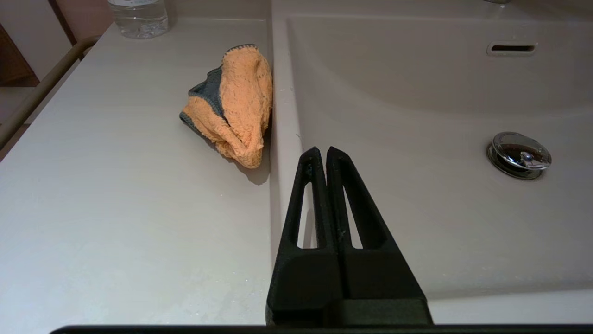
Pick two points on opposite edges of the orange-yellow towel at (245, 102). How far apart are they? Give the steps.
Actual span ≈ 7.4 cm
Opposite edges: (211, 143), (271, 73)
Span in the image = √((271 - 211)² + (143 - 73)²) = 92 px
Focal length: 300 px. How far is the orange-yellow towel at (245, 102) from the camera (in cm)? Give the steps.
Distance = focal length · actual span / span in the image = 300 · 7.4 / 92 = 24.1 cm
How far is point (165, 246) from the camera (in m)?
0.21
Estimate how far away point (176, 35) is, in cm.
41.6
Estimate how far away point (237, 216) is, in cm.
22.7
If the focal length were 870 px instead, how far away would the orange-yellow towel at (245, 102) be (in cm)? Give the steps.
Distance = focal length · actual span / span in the image = 870 · 7.4 / 92 = 70.0 cm
